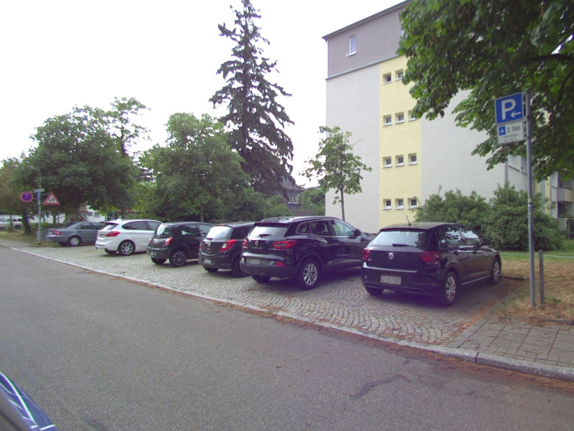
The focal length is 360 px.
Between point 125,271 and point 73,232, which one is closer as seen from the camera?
point 125,271

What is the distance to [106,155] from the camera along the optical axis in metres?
23.9

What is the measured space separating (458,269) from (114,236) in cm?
1420

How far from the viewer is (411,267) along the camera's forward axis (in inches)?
245

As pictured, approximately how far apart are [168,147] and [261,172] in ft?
82.0

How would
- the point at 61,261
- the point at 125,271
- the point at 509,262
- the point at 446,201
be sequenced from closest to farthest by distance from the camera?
the point at 509,262 < the point at 125,271 < the point at 61,261 < the point at 446,201

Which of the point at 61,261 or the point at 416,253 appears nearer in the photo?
the point at 416,253

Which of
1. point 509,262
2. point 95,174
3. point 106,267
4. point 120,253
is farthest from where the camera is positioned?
point 95,174

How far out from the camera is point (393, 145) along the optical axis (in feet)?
77.7

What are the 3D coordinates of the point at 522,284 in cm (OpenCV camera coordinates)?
(508, 145, 758)

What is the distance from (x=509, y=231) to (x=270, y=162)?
3066 cm

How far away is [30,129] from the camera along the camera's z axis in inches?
978

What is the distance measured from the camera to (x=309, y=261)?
810 cm

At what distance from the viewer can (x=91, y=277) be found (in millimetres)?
10890

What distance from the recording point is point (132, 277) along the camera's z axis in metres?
10.5

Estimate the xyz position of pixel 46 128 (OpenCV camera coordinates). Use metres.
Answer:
(-15.20, -5.35, 23.97)

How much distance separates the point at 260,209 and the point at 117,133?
17013mm

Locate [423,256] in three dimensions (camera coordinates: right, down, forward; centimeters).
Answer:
(226, 66, 592)

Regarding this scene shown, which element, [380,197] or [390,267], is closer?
[390,267]

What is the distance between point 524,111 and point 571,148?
20.3 feet

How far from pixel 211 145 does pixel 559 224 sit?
18.3 metres

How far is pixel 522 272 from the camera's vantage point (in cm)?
851

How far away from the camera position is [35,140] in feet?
77.6
